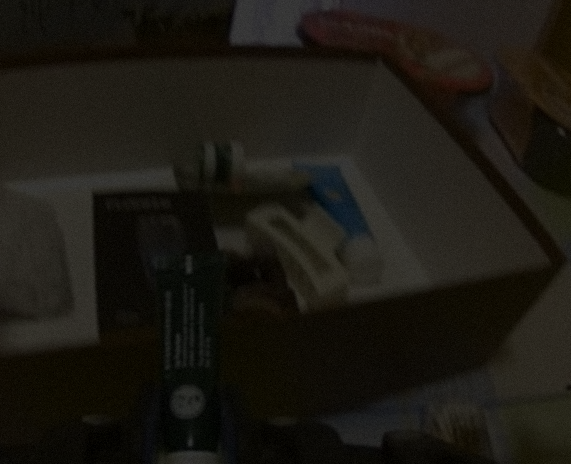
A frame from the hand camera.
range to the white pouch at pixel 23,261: 321 millimeters
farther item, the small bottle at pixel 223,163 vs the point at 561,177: The point at 561,177
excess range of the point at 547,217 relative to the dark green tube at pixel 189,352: 420 millimeters
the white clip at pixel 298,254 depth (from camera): 390 millimeters
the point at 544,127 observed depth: 540 millimeters
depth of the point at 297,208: 459 millimeters
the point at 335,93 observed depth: 473 millimeters
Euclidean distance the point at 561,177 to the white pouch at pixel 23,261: 535 millimeters
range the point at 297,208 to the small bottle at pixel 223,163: 86 millimeters
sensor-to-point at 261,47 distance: 418 millimeters
